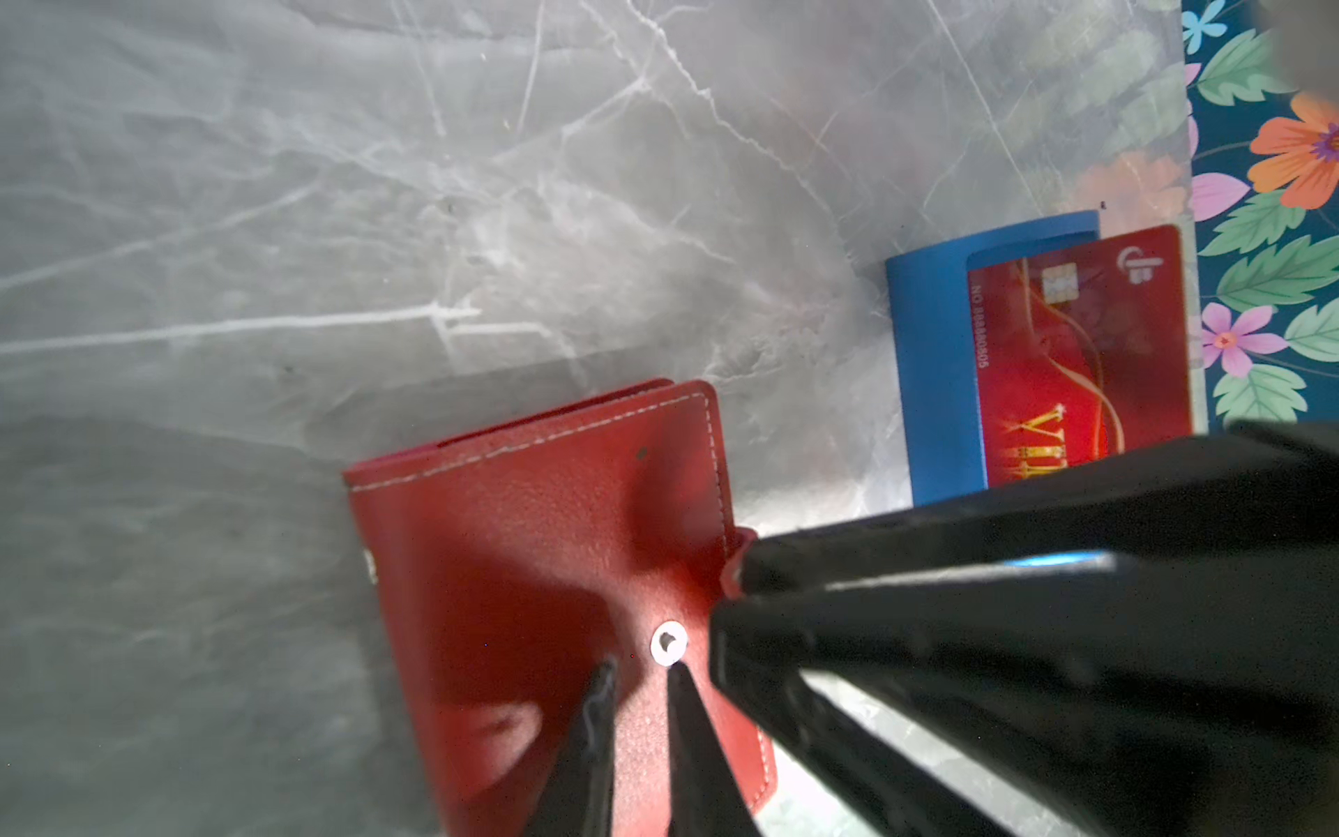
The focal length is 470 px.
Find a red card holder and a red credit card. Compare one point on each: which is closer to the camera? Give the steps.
Red card holder: pixel (551, 533), depth: about 9.1 cm
Red credit card: pixel (1081, 312), depth: about 14.9 cm
Compare the depths: 9.1 < 14.9
Closer: red card holder
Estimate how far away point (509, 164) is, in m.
0.100
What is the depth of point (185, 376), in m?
0.075
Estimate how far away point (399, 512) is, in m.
0.079
